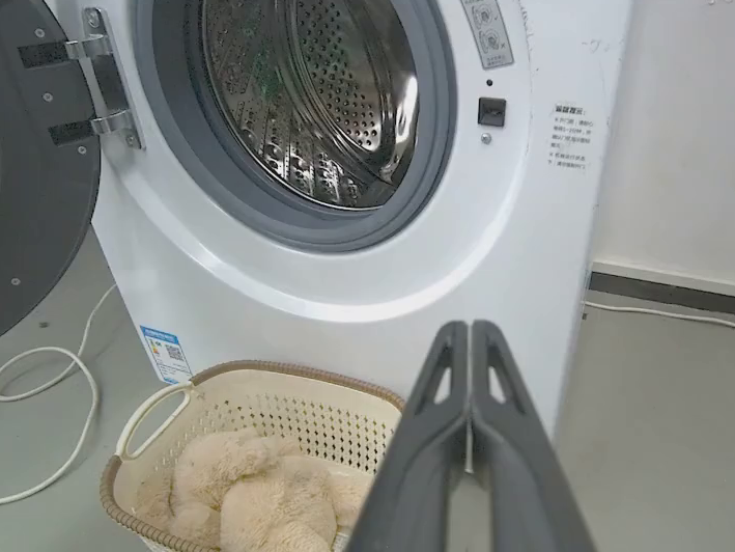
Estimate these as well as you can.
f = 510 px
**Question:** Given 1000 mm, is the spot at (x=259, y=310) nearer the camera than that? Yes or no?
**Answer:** Yes.

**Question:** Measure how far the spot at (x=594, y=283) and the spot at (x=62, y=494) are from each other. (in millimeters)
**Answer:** My estimate is 956 mm.

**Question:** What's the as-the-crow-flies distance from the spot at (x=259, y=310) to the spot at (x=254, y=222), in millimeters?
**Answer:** It's about 111 mm.

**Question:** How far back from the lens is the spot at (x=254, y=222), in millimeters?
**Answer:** The camera is 608 mm from the spot at (x=254, y=222).

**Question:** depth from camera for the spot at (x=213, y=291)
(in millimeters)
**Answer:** Roughly 671 mm.

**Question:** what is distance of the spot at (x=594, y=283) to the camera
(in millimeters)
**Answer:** It's about 999 mm away.

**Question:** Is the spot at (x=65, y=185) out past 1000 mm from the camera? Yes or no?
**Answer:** No.

